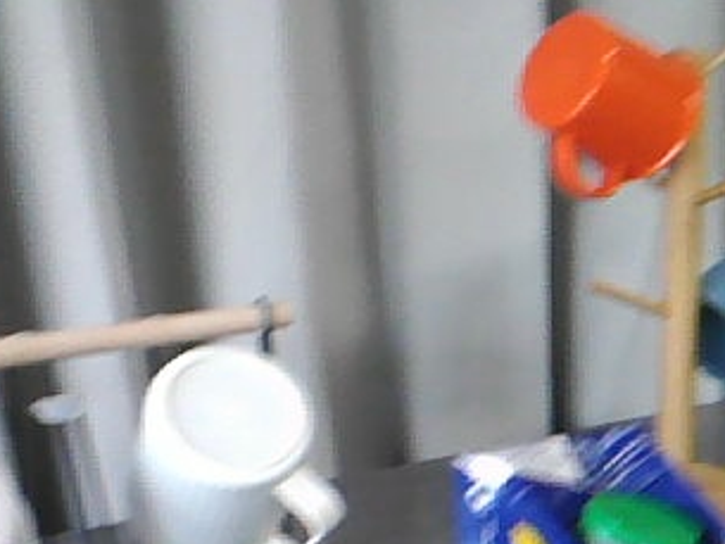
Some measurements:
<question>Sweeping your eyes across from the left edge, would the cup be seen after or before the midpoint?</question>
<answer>After.</answer>
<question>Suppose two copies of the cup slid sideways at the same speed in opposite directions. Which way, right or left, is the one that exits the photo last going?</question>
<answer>Left.</answer>
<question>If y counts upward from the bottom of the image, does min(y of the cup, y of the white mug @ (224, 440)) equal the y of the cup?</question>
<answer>No.</answer>
